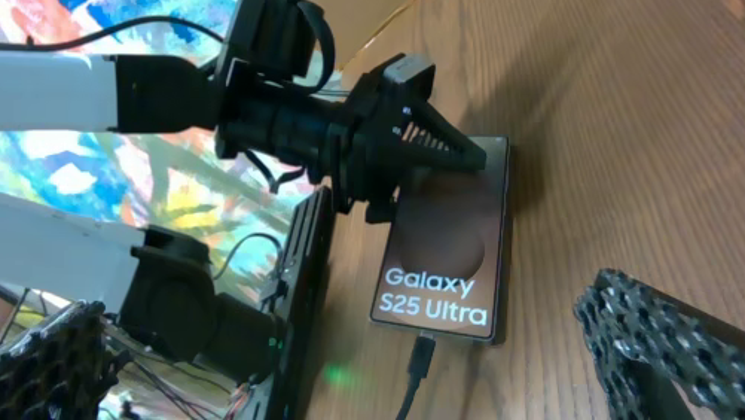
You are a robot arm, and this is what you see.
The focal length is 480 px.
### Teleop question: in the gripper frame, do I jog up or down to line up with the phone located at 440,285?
down

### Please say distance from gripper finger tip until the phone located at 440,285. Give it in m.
approx. 0.234 m

